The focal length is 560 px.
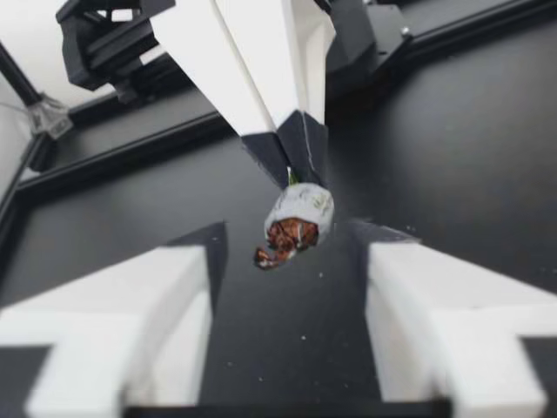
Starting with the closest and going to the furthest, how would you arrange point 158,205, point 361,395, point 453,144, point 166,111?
point 361,395
point 453,144
point 158,205
point 166,111

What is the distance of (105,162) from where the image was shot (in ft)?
2.211

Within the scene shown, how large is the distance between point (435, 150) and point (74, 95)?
0.628 meters

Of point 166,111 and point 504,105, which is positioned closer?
point 504,105

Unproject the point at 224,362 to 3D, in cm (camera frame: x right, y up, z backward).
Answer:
(-5.1, -11.3, -40.2)

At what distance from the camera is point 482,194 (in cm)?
42.4

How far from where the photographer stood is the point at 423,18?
661 millimetres

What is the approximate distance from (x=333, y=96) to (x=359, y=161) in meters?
0.111

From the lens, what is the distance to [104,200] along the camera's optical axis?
0.633 meters

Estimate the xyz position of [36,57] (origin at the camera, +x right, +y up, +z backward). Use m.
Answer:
(-0.394, 0.227, -0.843)

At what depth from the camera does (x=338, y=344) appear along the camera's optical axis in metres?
0.376

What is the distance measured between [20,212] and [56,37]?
303 mm

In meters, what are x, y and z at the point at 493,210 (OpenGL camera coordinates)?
(0.145, -0.003, -0.409)

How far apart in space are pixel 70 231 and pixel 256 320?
0.297 metres

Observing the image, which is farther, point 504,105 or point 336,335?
point 504,105

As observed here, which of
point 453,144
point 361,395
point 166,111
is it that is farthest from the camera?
point 166,111

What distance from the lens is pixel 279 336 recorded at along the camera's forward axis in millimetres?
400

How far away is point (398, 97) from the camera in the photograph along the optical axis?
0.562 meters

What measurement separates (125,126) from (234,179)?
0.881ft

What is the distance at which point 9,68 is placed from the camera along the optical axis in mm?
780

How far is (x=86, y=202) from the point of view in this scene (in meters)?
0.645

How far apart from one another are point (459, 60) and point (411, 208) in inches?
8.32

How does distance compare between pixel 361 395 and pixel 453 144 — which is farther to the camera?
pixel 453 144
